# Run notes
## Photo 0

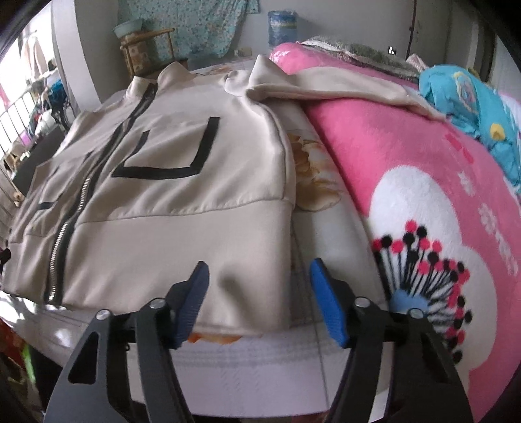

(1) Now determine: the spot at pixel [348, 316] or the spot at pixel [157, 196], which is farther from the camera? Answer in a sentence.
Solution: It would be the spot at pixel [157, 196].
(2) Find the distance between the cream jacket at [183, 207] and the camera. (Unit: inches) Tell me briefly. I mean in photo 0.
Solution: 6.7 in or so.
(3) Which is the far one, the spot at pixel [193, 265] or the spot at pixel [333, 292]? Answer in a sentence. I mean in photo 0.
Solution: The spot at pixel [193, 265] is the farther one.
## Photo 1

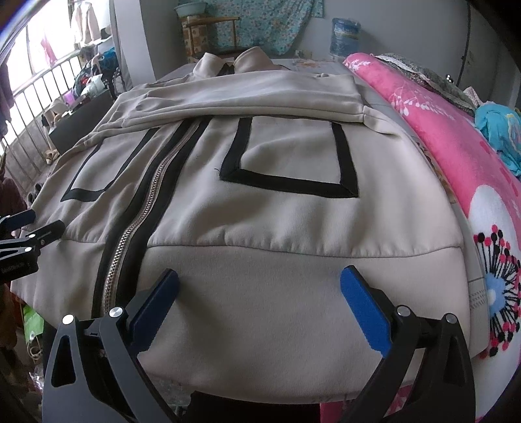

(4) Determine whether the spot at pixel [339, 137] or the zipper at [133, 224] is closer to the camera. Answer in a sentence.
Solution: I'd say the zipper at [133, 224].
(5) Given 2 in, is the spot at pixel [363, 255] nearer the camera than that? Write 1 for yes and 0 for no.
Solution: 0
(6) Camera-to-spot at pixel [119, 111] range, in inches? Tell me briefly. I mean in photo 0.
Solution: 13.6 in, roughly.
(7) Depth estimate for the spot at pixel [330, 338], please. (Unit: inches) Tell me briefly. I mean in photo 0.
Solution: Depth: 3.9 in.
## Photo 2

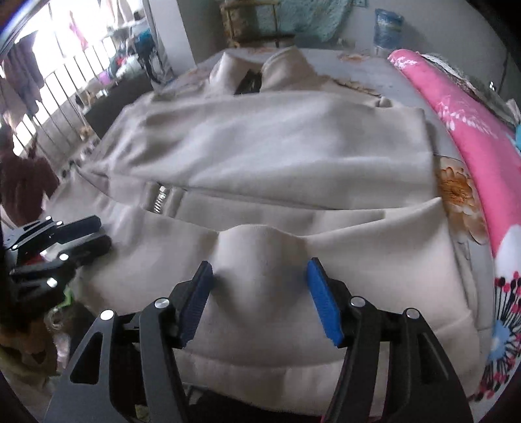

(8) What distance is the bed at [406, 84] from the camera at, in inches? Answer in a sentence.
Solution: I'd estimate 10.7 in.
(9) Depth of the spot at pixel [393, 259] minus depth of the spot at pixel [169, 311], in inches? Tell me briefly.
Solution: Approximately 1.7 in.
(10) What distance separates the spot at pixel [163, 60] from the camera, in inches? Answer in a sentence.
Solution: The spot at pixel [163, 60] sits about 52.6 in away.
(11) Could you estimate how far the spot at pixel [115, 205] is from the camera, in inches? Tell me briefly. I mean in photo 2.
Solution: Roughly 6.8 in from the viewpoint.
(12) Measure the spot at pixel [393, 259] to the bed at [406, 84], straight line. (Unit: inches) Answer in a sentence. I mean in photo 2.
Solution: It's about 16.4 in.
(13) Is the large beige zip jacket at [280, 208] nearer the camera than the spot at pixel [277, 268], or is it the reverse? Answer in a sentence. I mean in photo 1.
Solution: The spot at pixel [277, 268] is closer to the camera.
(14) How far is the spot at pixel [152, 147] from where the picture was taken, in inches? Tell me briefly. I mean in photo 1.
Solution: Depth: 7.9 in.
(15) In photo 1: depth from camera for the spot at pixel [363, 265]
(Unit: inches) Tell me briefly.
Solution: Close to 4.3 in.
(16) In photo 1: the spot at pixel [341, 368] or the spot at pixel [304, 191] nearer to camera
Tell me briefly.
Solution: Going with the spot at pixel [341, 368].
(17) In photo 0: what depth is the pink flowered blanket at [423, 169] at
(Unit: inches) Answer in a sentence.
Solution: That's 5.9 in.
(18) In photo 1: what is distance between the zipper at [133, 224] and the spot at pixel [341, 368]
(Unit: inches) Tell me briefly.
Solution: Just about 6.8 in.
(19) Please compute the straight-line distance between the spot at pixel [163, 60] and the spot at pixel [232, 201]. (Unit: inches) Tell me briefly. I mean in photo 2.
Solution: Estimated: 82.3 in.
